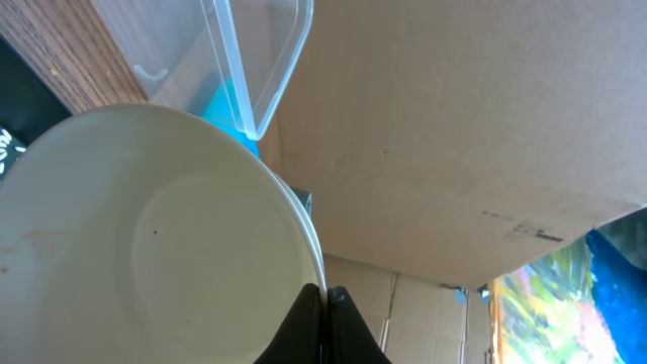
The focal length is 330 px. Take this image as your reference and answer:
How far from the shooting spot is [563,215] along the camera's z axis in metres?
0.733

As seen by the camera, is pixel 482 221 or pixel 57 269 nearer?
pixel 57 269

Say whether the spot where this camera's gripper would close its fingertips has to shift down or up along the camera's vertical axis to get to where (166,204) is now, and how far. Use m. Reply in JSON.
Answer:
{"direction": "up", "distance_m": 0.025}

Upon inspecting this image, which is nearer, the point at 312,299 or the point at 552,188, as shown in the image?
the point at 312,299

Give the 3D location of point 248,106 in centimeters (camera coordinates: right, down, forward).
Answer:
(-5.4, -5.4, 23.2)

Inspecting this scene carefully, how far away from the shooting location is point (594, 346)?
3.936 feet

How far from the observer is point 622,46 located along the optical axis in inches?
16.50

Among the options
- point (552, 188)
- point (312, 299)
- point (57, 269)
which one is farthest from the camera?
point (552, 188)

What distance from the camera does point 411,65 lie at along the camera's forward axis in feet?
1.704

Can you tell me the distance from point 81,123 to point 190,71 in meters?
0.253

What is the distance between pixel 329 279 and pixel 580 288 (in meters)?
1.000

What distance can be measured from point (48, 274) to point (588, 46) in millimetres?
585

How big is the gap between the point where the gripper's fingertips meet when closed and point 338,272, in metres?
1.309

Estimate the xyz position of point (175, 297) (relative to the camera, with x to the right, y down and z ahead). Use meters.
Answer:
(-0.061, 0.047, 0.134)

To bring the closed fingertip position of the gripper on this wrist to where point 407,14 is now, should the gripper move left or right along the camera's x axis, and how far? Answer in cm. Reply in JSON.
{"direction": "right", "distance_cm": 11.6}

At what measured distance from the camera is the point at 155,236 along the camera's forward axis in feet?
0.430

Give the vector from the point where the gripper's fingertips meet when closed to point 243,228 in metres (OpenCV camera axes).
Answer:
(-0.030, -0.017, 0.028)

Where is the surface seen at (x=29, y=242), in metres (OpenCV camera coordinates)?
(-0.101, 0.020, 0.112)

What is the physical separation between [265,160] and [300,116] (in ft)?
0.386

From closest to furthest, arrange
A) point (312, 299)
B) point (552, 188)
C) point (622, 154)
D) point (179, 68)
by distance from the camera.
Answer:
point (312, 299)
point (179, 68)
point (622, 154)
point (552, 188)

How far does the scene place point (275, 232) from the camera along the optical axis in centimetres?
12.0

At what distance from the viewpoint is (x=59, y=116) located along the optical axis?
20.0cm

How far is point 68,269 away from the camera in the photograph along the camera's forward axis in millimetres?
121

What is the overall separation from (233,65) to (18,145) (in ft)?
0.406

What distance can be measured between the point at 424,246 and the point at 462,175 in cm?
41.2

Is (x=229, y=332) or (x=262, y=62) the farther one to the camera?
(x=262, y=62)

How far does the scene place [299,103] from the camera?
2.166 ft
